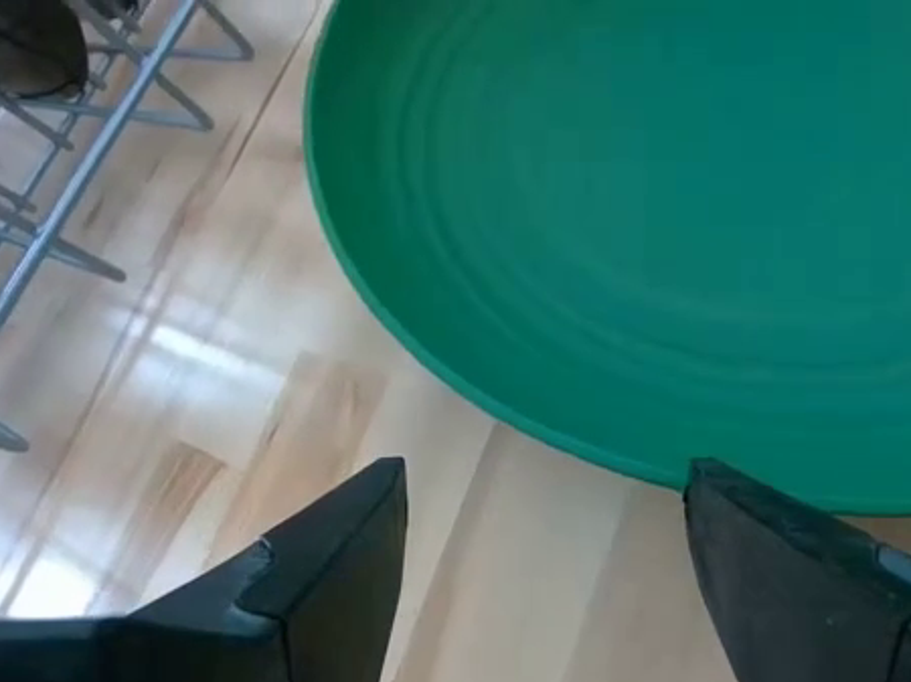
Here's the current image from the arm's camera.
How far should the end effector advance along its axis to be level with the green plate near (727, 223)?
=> 3.5 in ahead.
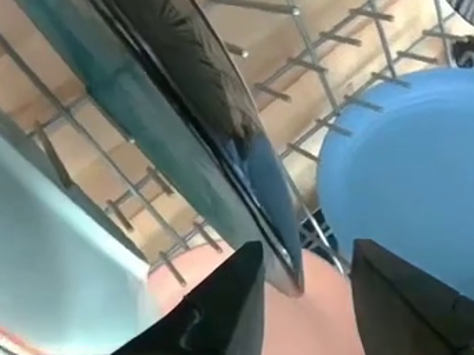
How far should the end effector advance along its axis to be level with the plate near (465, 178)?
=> 8.7 in ahead.
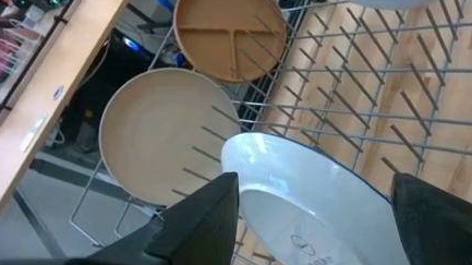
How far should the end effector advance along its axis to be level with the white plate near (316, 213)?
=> 4.3 in ahead.
